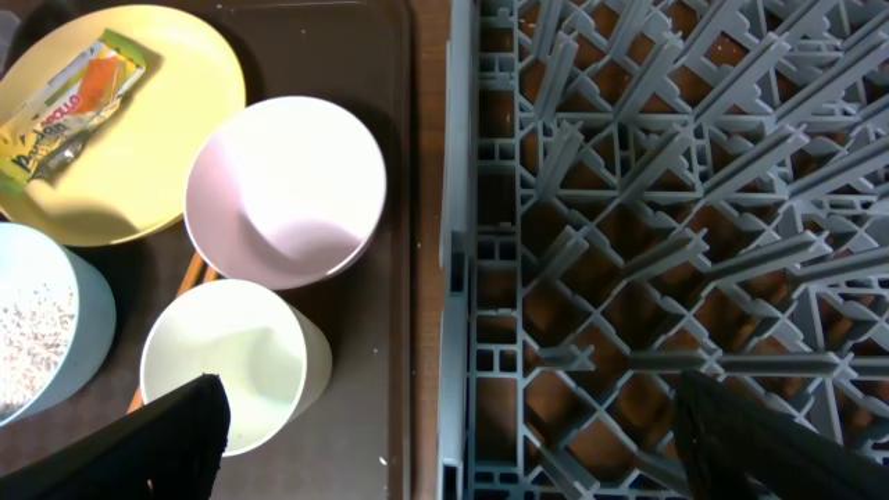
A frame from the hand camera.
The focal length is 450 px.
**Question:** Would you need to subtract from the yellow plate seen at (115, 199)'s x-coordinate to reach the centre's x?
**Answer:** no

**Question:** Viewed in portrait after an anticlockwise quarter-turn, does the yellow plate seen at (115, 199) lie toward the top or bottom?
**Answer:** bottom

